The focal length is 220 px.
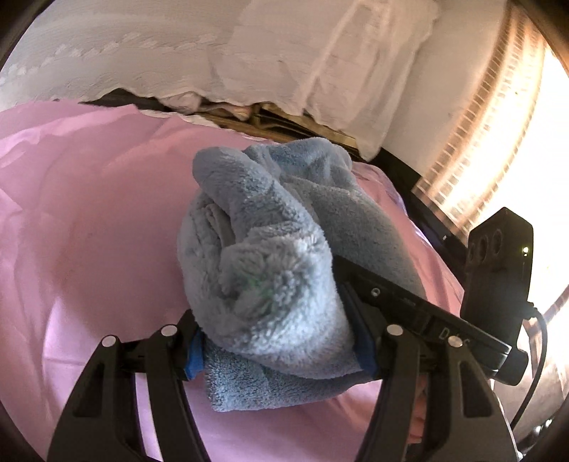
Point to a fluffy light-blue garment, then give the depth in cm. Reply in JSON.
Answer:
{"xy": [270, 249], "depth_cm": 7.9}

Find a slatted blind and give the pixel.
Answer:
[473, 160]

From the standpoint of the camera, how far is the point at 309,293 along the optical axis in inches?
2.97

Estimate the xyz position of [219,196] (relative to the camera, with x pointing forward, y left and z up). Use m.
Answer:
(0.098, 0.029, 0.018)

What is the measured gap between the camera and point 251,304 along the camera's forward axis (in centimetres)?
7.1

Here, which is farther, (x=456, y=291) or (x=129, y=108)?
(x=456, y=291)

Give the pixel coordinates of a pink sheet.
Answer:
[89, 213]

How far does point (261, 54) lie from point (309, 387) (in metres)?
0.667

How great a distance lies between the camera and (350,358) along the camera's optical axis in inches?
3.32

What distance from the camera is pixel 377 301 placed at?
0.342ft

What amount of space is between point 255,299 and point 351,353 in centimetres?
5.3

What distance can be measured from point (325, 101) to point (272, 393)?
0.733 m

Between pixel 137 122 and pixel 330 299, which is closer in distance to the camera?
pixel 330 299

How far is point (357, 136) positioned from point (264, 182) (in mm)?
825

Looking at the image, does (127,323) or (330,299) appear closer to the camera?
(330,299)

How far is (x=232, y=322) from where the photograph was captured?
0.071 metres

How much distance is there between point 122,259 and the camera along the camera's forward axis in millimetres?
152

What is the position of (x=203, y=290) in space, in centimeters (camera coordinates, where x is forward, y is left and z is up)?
(8.6, 3.3, -2.3)

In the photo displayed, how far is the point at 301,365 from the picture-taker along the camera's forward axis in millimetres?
77

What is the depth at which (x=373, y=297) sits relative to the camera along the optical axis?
0.105m
